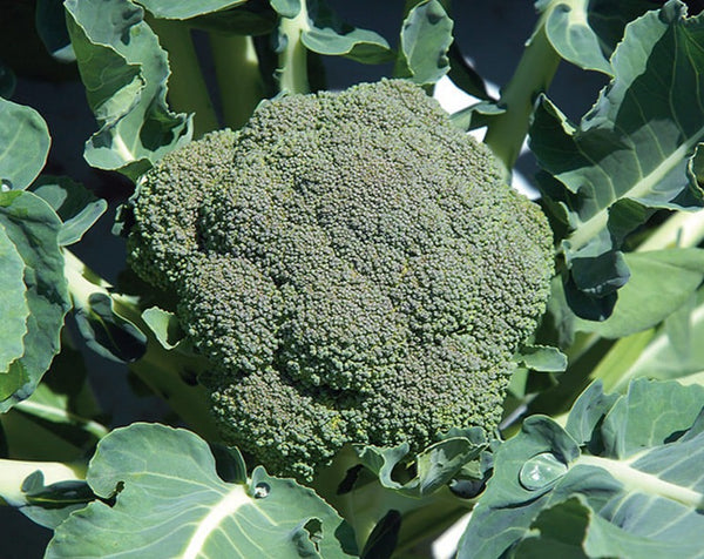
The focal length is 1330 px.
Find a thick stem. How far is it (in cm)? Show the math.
Location: (155, 359)
Edges: (63, 251), (218, 437)
Span in pixels = √((218 − 63)² + (437 − 251)²) = 242 px
Actual span ≈ 9.6 cm
Depth = focal length × actual span / span in pixels = 1330 × 9.6 / 242 = 52.8 cm
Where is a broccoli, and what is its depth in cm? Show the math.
Location: (346, 274)
Edges: (132, 203), (529, 334)
Span in pixels = √((529 − 132)² + (334 − 203)²) = 418 px
Actual span ≈ 14.9 cm
Depth = focal length × actual span / span in pixels = 1330 × 14.9 / 418 = 47.4 cm
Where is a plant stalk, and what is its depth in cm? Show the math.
Location: (522, 96)
Edges: (499, 159), (550, 8)
Span in pixels = √((550 − 499)² + (159 − 8)²) = 159 px
Actual span ≈ 6.3 cm
Depth = focal length × actual span / span in pixels = 1330 × 6.3 / 159 = 52.7 cm
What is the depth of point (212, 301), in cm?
47.2
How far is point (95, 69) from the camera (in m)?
0.469
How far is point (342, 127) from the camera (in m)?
0.483
